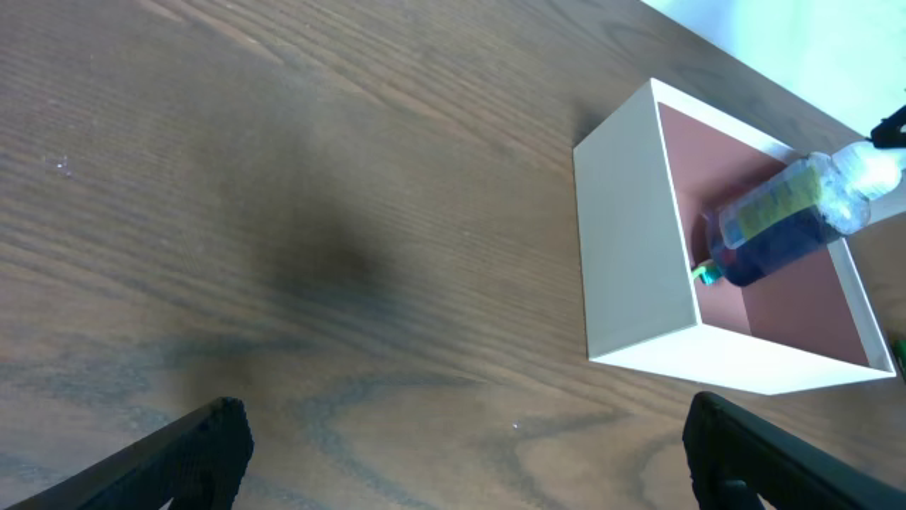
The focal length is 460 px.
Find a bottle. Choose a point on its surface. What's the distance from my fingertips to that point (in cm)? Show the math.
Where the fingertips would meet: pixel (451, 418), depth: about 9.5 cm
Bottle: pixel (807, 207), depth: about 34.7 cm
Ahead = object depth - fingertip depth = 34.7 - 9.5 = 25.2 cm
Right of the fingertips: about 26.9 cm
Down from the fingertips: about -7.0 cm
Total distance = sqrt(ahead^2 + right^2 + down^2) = sqrt(25.2^2 + 26.9^2 + (-7.0)^2) = 37.5 cm
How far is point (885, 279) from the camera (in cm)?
57.1
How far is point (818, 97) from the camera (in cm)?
67.6
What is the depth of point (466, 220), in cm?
32.4
